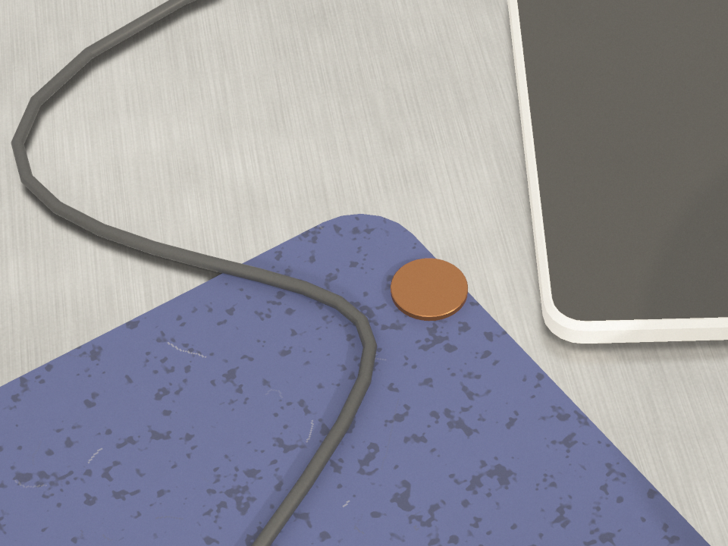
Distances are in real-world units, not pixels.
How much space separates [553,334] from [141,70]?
0.15 m

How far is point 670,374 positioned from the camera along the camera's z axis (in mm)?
450

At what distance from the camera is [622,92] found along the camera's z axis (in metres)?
0.51

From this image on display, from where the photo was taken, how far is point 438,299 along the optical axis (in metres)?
0.46

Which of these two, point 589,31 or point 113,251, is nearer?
point 113,251

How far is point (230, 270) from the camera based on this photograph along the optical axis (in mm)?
471

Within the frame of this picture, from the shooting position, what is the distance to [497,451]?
435 mm

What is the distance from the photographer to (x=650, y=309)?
45.3 cm

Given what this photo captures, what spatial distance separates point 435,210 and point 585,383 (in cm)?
6.9

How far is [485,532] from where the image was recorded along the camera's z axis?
0.42m

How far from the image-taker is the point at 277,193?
49.3 cm

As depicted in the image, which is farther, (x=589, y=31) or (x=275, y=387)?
(x=589, y=31)

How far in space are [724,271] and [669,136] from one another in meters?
0.05

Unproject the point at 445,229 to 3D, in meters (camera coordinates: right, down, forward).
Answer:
(0.022, -0.012, 0.483)

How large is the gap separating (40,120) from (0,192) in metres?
0.03

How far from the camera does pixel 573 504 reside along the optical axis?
42.5cm

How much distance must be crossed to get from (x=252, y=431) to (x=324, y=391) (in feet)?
0.07

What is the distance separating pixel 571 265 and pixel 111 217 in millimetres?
125

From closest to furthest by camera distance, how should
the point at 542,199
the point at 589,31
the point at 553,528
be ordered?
the point at 553,528
the point at 542,199
the point at 589,31

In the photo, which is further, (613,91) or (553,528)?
(613,91)

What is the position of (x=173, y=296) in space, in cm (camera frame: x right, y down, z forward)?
(-5.0, 0.6, 46.9)

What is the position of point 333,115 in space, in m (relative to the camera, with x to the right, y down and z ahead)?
(-0.009, -0.045, 0.513)

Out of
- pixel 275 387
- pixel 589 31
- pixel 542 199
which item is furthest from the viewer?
pixel 589 31
